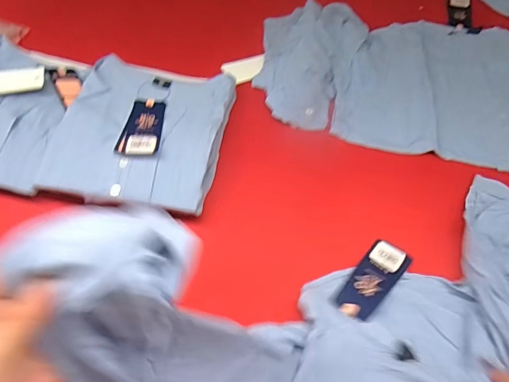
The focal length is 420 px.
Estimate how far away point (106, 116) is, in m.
0.570
